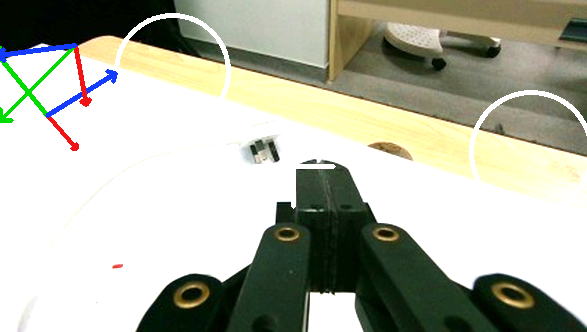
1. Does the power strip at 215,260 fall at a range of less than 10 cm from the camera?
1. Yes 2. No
2
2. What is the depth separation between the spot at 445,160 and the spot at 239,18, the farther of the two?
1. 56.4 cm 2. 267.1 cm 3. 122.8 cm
3
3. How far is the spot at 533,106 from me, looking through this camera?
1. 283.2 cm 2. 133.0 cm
2
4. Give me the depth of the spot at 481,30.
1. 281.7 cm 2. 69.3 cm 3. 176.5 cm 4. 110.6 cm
4
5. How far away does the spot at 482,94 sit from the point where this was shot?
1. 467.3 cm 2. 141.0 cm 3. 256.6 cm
2
